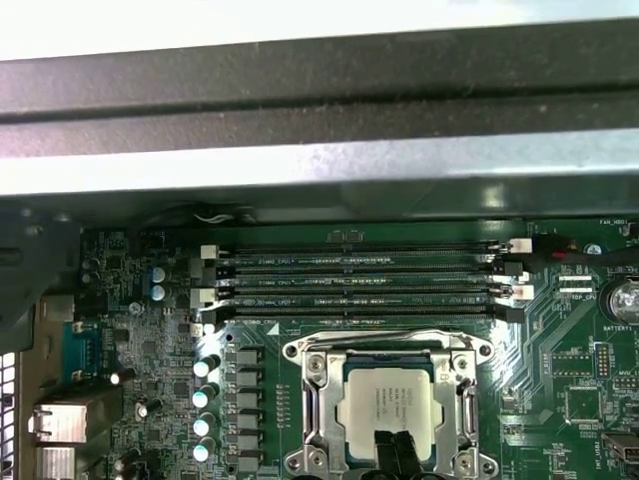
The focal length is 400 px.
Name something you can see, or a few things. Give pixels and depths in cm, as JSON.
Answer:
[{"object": "cpu cover", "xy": [384, 353], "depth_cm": 18.9}, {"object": "case wall", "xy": [319, 111], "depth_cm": 5.0}]

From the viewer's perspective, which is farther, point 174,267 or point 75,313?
point 174,267

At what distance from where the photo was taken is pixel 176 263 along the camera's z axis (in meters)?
0.205

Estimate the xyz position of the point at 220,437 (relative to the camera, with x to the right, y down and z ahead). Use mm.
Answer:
(-51, 98, 199)

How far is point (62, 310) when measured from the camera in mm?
182

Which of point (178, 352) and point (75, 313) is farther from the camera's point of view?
point (178, 352)

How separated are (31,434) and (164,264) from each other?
95mm

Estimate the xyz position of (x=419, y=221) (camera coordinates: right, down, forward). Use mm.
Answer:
(50, -12, 196)

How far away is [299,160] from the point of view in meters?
0.051

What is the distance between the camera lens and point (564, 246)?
16.9cm

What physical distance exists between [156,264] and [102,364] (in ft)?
0.196

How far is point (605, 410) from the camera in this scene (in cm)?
18.5

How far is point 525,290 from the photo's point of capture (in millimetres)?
173

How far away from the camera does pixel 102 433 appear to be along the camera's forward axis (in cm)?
19.5

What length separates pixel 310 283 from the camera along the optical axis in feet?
0.649

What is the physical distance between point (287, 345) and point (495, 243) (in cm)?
11.3

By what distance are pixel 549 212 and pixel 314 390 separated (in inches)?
5.54
